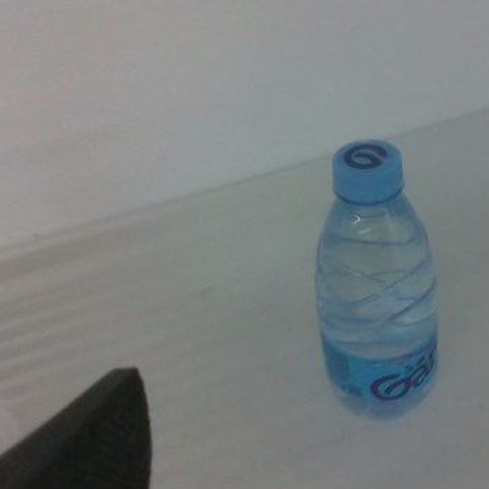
Specify the displacement of the fingertips to the ribbed blue cap, resolved along the gripper's left-right, up-down and forward-back axes. Round it. Write numbers in words.
Answer:
One inch right, zero inches up, seven inches forward
Whether the blue label at (373, 378) is to the gripper's right.
Answer:
Yes
